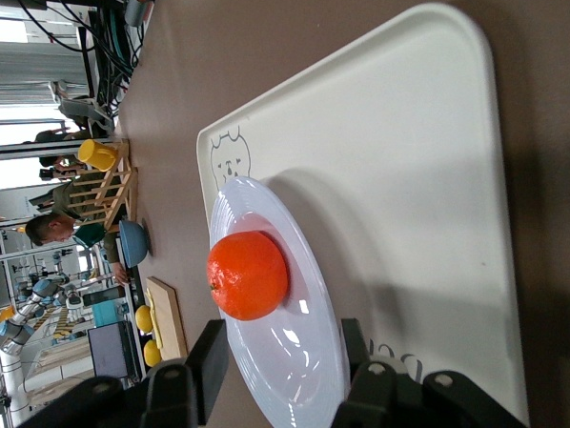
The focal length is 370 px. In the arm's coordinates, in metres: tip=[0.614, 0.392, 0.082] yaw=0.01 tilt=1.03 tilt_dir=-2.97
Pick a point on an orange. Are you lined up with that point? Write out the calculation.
Orange: pixel (246, 265)
Spot straight below the gripper: (411, 288)
Gap right in the picture: about -0.126 m
Gap up in the picture: about -0.023 m, after correcting for the viewing angle (in raw pixels, the point is above the landing spot)
Picture right, in the arm's axes = (cos(yaw), sin(yaw)) = (cos(0.01), sin(0.01)) = (1.000, 0.010)
Picture up, in the arm's axes = (-sin(yaw), cos(yaw)) = (-0.010, 1.000)
Move = gap right * picture right + gap up * picture up = -0.126 * (1.000, 0.010) + (-0.023) * (-0.010, 1.000) = (-0.126, -0.024) m
New position = tip + move = (0.614, 0.392) + (-0.126, -0.024) = (0.488, 0.368) m
Distance to move = sqrt((-0.126)^2 + (-0.024)^2) = 0.128 m
Lined up (within 0.02 m)? 0.128 >= 0.02, so no
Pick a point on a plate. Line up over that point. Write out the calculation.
Plate: pixel (289, 352)
Spot straight below the gripper: (411, 288)
Gap right in the picture: about -0.137 m
Gap up in the picture: about -0.126 m
Picture right, in the arm's axes = (cos(yaw), sin(yaw)) = (cos(0.01), sin(0.01)) = (1.000, 0.010)
Picture up, in the arm's axes = (-sin(yaw), cos(yaw)) = (-0.010, 1.000)
Move = gap right * picture right + gap up * picture up = -0.137 * (1.000, 0.010) + (-0.126) * (-0.010, 1.000) = (-0.136, -0.127) m
New position = tip + move = (0.614, 0.392) + (-0.136, -0.127) = (0.478, 0.265) m
Distance to move = sqrt((-0.136)^2 + (-0.127)^2) = 0.186 m
Lined up before moving (within 0.02 m)? 0.186 >= 0.02, so no
